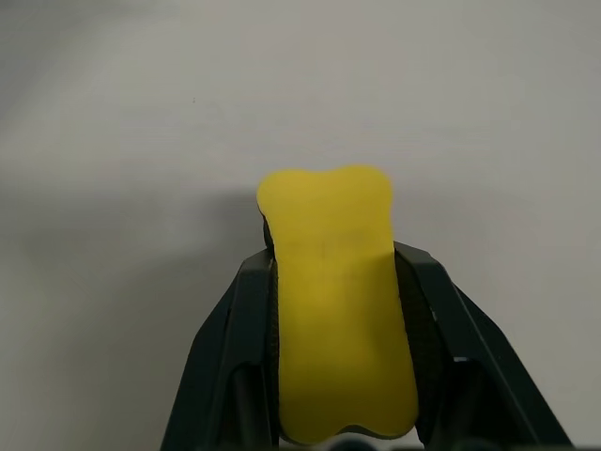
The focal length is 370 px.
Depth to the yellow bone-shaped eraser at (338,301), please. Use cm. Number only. 8
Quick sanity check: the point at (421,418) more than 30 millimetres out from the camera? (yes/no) Yes
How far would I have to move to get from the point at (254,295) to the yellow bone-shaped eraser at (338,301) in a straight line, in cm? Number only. 2
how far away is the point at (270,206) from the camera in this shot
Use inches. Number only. 4
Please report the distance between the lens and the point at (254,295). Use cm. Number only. 7
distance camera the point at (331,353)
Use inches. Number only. 3
